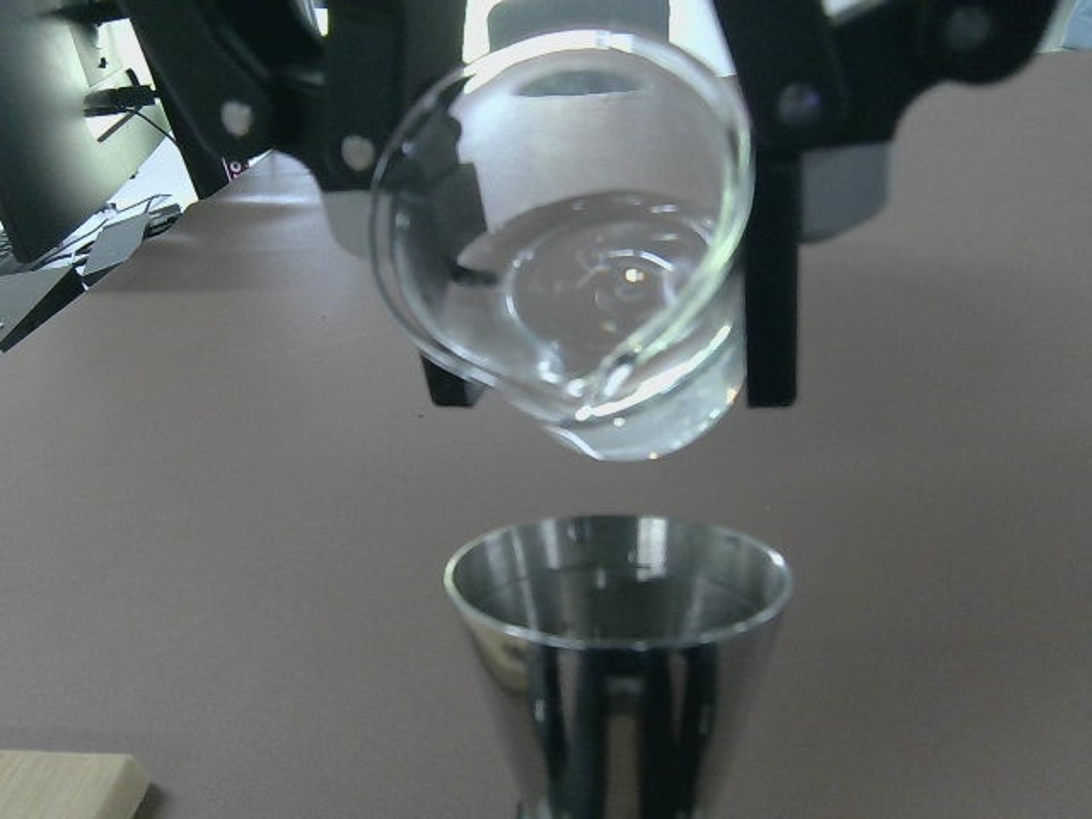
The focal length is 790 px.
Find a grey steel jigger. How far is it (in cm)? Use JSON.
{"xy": [623, 630], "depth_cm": 14.3}
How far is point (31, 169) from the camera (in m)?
0.670
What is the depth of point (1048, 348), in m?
0.443
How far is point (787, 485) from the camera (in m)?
0.371
